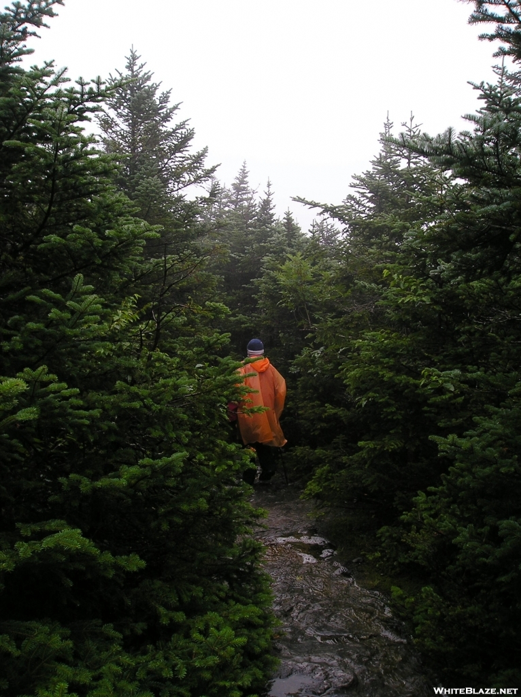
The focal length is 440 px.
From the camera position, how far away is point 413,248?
20.4 ft

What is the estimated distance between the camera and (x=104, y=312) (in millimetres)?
3695

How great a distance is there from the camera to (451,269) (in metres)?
4.34

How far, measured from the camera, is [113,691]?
2.40 meters

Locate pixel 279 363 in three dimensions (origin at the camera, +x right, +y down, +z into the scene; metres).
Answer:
(0.55, 0.45, 13.12)

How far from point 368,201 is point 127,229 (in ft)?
36.6

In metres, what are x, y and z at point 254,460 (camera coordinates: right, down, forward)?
(-0.14, 2.66, 10.55)

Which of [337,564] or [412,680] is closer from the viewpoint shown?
[412,680]

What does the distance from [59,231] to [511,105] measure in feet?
13.3

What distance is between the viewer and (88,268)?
390 cm

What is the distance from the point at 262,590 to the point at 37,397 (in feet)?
8.56

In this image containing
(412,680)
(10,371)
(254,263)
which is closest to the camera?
(10,371)

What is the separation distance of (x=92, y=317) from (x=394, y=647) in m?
4.10

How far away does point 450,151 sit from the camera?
3680 millimetres

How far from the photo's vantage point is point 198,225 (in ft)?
48.6

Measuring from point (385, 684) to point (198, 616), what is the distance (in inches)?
71.9

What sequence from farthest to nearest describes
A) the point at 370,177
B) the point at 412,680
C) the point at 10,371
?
1. the point at 370,177
2. the point at 412,680
3. the point at 10,371

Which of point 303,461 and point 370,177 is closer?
point 303,461

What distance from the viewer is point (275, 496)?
9.22m

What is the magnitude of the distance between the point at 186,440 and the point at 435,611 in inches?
107

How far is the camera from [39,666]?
2287 mm

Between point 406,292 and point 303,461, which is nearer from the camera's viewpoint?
point 406,292

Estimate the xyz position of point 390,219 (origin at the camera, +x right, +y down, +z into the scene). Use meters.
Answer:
(2.61, -2.59, 8.92)
